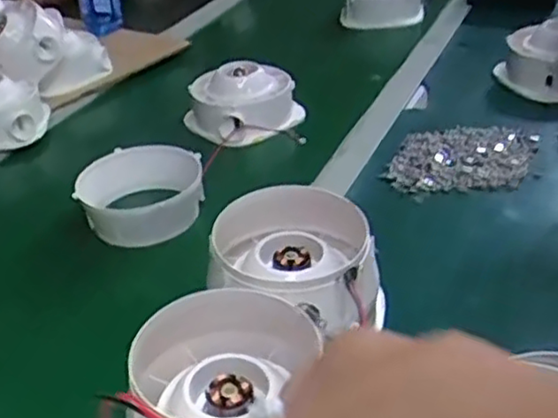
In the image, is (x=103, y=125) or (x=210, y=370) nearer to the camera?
(x=210, y=370)

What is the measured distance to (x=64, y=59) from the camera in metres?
0.994

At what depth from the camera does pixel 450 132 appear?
79.5cm

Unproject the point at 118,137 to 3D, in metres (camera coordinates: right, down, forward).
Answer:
(-0.253, -0.113, 1.079)

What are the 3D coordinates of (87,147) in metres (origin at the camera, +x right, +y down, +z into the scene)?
(-0.297, -0.096, 1.054)

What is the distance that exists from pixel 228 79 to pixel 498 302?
411 millimetres

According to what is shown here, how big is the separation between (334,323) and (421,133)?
0.374 meters

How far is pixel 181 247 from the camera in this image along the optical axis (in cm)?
96.1

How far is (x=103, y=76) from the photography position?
1030mm

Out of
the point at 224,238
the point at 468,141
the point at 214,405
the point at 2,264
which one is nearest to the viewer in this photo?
the point at 214,405

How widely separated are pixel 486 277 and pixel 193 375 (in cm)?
33.9

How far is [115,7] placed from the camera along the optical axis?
116.8 cm

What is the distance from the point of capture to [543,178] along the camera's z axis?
71.7 cm

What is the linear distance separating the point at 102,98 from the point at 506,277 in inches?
25.70

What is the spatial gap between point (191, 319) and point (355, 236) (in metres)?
0.158

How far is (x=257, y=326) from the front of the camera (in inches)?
18.62

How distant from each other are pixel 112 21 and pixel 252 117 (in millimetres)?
480

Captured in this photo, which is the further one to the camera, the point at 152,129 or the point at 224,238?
the point at 152,129

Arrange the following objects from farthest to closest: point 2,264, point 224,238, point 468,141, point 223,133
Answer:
point 2,264
point 223,133
point 468,141
point 224,238

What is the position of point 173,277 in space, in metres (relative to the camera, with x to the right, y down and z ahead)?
(-0.151, 0.098, 0.990)

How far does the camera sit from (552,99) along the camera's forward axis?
2.797 ft

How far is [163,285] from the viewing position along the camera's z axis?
99.8 cm

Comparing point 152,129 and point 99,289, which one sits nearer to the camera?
point 99,289
